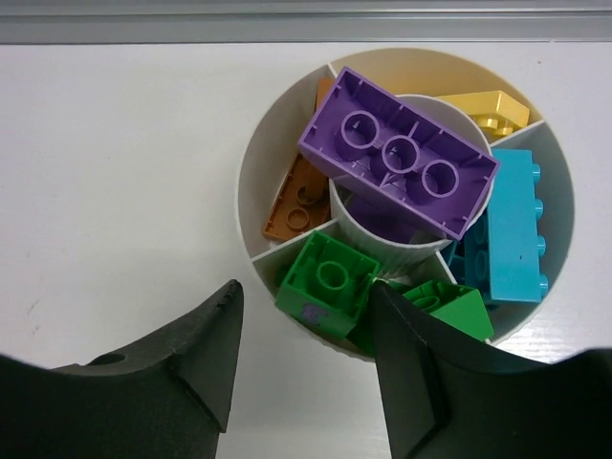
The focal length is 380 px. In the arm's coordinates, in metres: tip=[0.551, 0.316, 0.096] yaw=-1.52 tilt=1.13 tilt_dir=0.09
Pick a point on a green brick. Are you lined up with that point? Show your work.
Green brick: pixel (323, 289)
Spot straight below the gripper: (305, 291)
Gap right in the picture ≈ 0.008 m
Gap up in the picture ≈ 0.000 m
Picture right, in the arm's axes = (cos(yaw), sin(yaw)) = (cos(-1.52), sin(-1.52)) = (0.051, -0.999)
Picture up, in the arm's axes = (-sin(yaw), cos(yaw)) = (0.999, 0.051)
Move = gap right × picture right + gap up × picture up = 0.008 × (0.051, -0.999) + 0.000 × (0.999, 0.051) = (0.000, -0.008) m
Target = tip + move = (0.551, 0.316) + (0.000, -0.008) = (0.551, 0.308) m
Distance to move = √(0.000² + (-0.008)²) = 0.008 m
Lined up (within 0.02 m)? 0.008 < 0.02, so yes
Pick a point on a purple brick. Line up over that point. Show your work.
Purple brick: pixel (385, 152)
Spot straight below the gripper: (305, 291)
Gap right in the picture ≈ 0.032 m
Gap up in the picture ≈ 0.043 m
Picture right, in the arm's axes = (cos(yaw), sin(yaw)) = (cos(-1.52), sin(-1.52)) = (0.051, -0.999)
Picture up, in the arm's axes = (-sin(yaw), cos(yaw)) = (0.999, 0.051)
Move = gap right × picture right + gap up × picture up = 0.032 × (0.051, -0.999) + 0.043 × (0.999, 0.051) = (0.045, -0.030) m
Target = tip + move = (0.551, 0.316) + (0.045, -0.030) = (0.596, 0.286) m
Distance to move = √(0.045² + (-0.030)²) = 0.054 m
Lined up already (within 0.02 m)? 0.054 ≥ 0.02, so no
